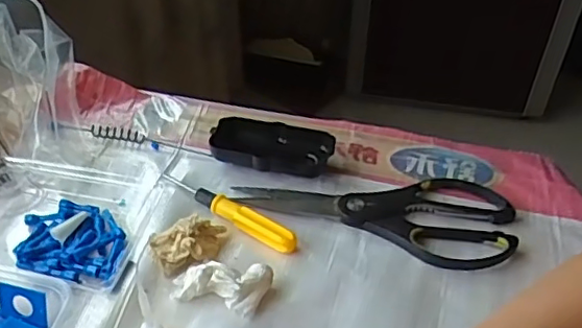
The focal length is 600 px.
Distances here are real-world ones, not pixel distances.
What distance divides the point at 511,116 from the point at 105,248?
1.801m

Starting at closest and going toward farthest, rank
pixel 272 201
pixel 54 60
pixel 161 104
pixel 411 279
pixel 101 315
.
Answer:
pixel 101 315, pixel 411 279, pixel 272 201, pixel 54 60, pixel 161 104

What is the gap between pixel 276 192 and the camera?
0.532 metres

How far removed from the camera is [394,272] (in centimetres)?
47.6

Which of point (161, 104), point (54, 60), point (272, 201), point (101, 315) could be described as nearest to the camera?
point (101, 315)

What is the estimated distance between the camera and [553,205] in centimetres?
54.4

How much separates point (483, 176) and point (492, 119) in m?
1.539

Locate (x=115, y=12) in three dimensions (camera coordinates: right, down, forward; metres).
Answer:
(-0.484, -0.418, 1.643)

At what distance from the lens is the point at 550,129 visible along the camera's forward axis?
225.8 cm

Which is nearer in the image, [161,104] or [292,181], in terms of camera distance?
[292,181]

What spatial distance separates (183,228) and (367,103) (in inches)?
63.23

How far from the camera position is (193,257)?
1.506 ft

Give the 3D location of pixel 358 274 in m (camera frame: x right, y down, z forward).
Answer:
(0.050, 0.084, 0.469)

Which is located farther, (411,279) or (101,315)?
(411,279)

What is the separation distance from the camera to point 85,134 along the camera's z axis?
600 mm

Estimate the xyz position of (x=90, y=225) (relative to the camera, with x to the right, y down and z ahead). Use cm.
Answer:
(-17.0, 5.1, 49.1)

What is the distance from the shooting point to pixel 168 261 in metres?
0.459

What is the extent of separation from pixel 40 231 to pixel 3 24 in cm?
23.3

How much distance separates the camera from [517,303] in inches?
14.87

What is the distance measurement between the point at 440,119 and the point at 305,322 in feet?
5.505

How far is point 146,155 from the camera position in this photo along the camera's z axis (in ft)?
1.921

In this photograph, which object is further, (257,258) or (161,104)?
(161,104)

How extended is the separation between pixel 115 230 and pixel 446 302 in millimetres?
267
